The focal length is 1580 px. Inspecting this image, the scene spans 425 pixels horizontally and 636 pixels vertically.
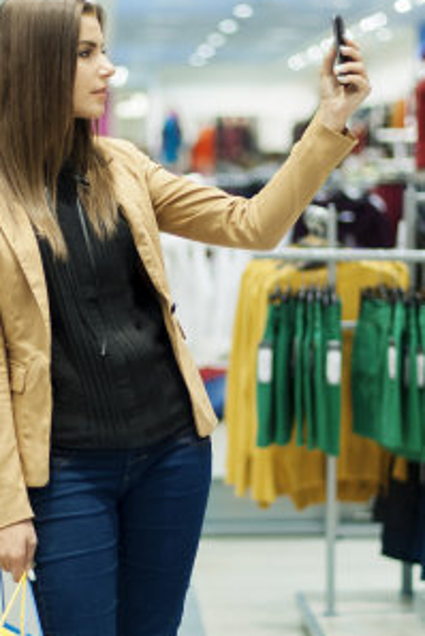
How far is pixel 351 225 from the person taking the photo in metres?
6.18

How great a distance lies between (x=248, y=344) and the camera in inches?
190

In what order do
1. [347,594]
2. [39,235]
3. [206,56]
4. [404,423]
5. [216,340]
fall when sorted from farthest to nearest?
[206,56]
[216,340]
[347,594]
[404,423]
[39,235]

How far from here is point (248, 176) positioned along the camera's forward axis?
9863 mm

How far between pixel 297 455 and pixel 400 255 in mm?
810

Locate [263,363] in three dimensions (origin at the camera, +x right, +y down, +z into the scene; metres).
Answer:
(0.14, 0.12, 4.18)

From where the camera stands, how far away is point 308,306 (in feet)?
13.9

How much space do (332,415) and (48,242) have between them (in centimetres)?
196

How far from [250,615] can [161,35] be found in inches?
998

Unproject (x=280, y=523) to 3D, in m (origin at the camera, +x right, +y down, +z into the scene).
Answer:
(0.25, 0.76, 5.80)

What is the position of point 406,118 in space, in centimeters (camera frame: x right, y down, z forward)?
(181, -185, 1483)

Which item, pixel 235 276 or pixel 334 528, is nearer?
pixel 334 528

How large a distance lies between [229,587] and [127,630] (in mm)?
2620

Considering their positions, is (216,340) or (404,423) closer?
(404,423)

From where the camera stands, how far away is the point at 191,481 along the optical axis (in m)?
2.41

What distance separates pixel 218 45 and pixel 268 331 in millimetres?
28185

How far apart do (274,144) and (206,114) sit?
1.82m

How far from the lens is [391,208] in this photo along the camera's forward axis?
934cm

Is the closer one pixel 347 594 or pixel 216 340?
pixel 347 594

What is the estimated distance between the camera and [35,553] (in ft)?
7.69

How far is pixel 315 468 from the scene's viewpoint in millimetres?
4629

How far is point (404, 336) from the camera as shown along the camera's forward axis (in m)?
4.10

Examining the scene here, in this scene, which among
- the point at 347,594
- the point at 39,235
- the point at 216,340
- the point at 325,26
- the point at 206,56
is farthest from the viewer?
the point at 206,56
